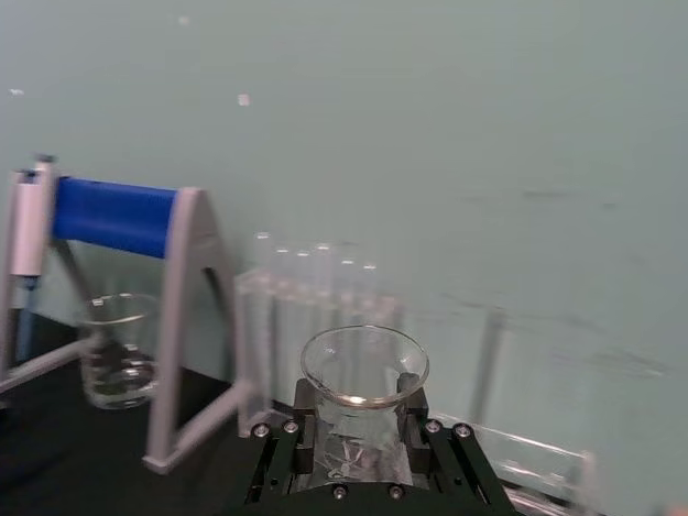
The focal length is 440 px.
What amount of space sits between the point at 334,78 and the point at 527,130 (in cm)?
18.1

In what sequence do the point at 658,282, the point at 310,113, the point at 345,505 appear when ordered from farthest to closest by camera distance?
1. the point at 310,113
2. the point at 658,282
3. the point at 345,505

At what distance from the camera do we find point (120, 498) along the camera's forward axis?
387 millimetres

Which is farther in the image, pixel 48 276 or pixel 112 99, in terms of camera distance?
pixel 48 276

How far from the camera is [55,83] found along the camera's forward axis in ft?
1.924

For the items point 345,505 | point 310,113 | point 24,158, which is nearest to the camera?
point 345,505

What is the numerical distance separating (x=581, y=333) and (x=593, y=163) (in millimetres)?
142

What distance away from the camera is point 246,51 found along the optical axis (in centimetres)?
44.3

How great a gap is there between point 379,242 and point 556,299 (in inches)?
6.55

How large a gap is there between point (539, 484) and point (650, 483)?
88 millimetres

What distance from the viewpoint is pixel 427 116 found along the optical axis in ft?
1.243

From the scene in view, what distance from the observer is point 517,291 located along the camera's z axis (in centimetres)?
38.3

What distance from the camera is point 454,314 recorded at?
0.415m

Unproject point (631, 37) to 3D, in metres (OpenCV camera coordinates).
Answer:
(0.202, -0.155, 0.304)

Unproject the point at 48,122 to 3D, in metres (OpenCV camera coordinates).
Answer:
(-0.425, -0.195, 0.613)

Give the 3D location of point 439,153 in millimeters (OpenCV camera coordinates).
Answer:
(84, -92, 382)

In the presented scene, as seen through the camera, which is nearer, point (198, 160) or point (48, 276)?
point (198, 160)

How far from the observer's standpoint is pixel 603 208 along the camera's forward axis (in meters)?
0.337

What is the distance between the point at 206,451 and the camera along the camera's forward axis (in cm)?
44.9

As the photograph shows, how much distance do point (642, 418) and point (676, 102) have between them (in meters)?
0.252

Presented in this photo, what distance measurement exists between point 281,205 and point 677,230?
0.351 m

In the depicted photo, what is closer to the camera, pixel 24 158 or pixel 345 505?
pixel 345 505

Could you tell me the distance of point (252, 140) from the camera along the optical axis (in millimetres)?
467
